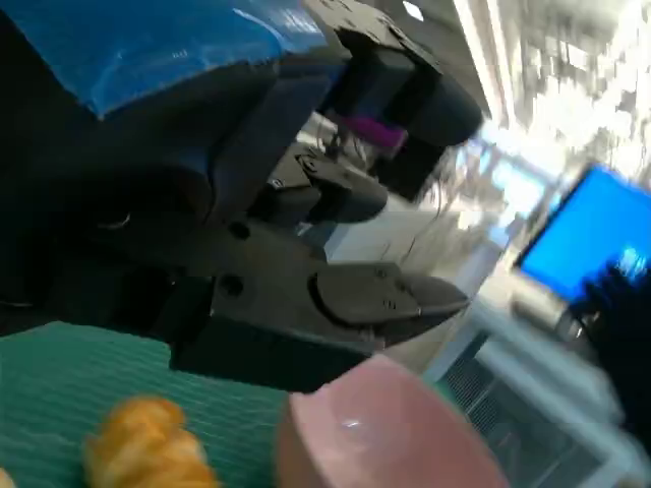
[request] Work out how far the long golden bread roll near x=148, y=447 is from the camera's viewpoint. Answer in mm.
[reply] 238 mm
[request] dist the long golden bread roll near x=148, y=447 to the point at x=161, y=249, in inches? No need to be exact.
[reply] 9 in
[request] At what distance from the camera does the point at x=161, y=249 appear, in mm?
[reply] 63 mm
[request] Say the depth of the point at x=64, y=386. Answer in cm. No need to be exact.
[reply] 29 cm
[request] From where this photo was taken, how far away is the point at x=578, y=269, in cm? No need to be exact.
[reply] 107 cm
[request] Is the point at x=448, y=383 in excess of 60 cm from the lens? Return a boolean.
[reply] true
